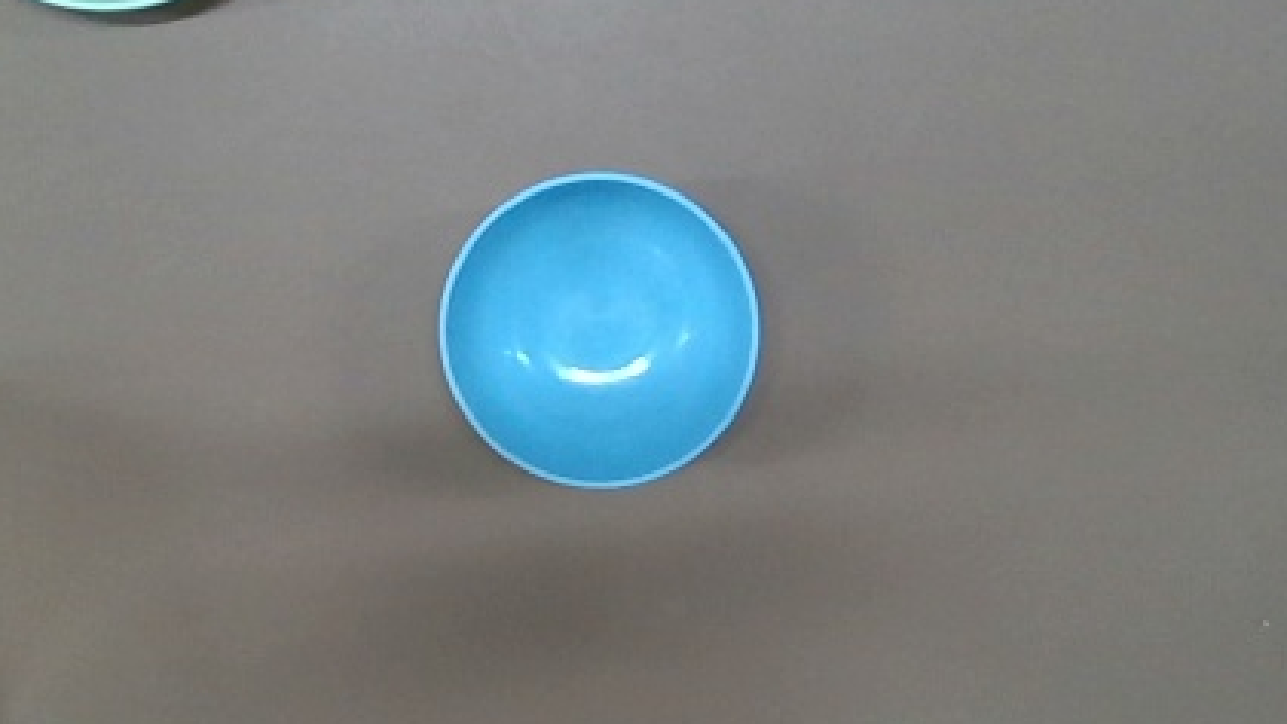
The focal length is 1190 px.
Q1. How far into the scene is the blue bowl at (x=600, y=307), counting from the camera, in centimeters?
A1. 53.6 cm.

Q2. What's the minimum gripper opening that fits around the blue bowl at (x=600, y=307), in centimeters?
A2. 13.5 cm.

